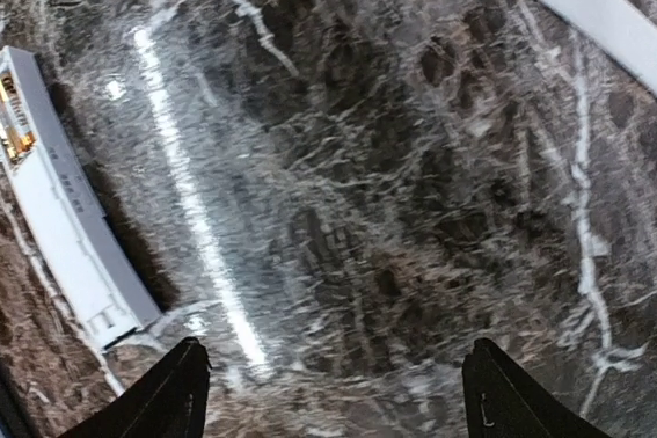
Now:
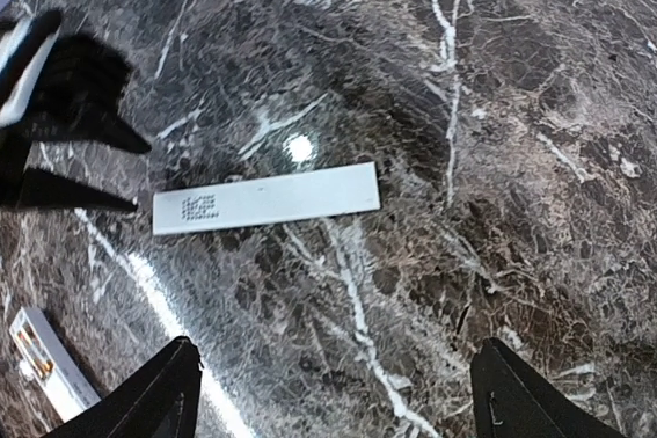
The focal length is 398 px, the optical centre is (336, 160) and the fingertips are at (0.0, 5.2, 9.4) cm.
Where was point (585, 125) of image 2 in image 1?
out of view
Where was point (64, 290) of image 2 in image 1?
[98, 11]
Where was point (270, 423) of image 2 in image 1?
[417, 272]
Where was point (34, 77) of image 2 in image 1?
out of view
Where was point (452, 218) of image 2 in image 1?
out of view
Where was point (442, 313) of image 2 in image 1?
out of view
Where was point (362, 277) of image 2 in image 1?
[597, 94]
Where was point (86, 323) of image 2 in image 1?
[123, 64]
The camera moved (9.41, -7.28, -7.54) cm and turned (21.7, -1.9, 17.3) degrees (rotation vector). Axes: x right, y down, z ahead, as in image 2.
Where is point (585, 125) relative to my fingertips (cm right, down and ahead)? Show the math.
Same point in image 1: out of view, so can't triangulate
Depth by eye ≈ 22.4 cm
Right of the camera ≈ 16.3 cm
Down from the camera ≈ -2.3 cm
From the fingertips = (right, down, depth) - fingertips = (16.3, -2.3, 22.4) - (0.0, 5.2, 9.4) = (16.3, -7.5, 13.0) cm
Is that point where the fingertips would close? no
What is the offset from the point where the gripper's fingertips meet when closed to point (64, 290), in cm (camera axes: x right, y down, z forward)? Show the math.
Same point in image 1: (98, 11)
Lens distortion: too large to triangulate
Depth by eye ≈ 24.8 cm
Right of the camera ≈ -21.2 cm
Down from the camera ≈ 10.1 cm
From the fingertips = (right, down, depth) - fingertips = (-21.2, 10.1, 24.8) - (0.0, 5.2, 9.4) = (-21.2, 4.9, 15.4) cm
Is that point where the fingertips would close? no
